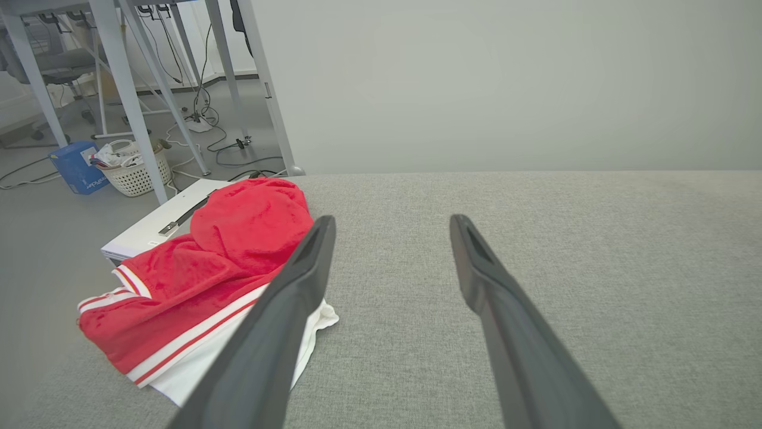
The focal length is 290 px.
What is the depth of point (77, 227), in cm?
106.4
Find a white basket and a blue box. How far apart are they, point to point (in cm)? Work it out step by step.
White basket: at (131, 180), depth ~ 114.7 cm
Blue box: at (86, 179), depth ~ 120.7 cm
Difference across the image ~ 26.8 cm
Depth difference = 120.7 - 114.7 = 6.0 cm
Total distance = sqrt(difference across the image**2 + depth difference**2) = sqrt(26.8**2 + 6.0**2) = 27.5 cm
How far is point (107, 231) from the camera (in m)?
1.020
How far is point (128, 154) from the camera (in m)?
1.183
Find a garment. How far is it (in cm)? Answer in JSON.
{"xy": [197, 280], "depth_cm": 25.8}
